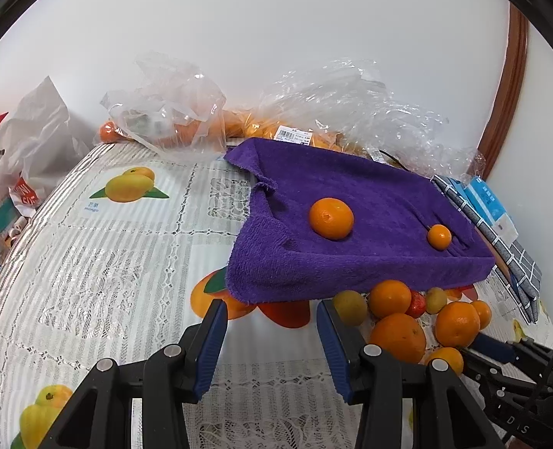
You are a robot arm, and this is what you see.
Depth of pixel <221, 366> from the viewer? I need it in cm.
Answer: 11.4cm
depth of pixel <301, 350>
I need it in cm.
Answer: 13.2cm
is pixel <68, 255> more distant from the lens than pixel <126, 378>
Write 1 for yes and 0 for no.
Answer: 1
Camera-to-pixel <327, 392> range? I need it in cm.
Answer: 11.2cm
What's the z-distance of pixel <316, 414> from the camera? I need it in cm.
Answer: 10.0cm
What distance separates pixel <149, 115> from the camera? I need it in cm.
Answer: 20.7cm
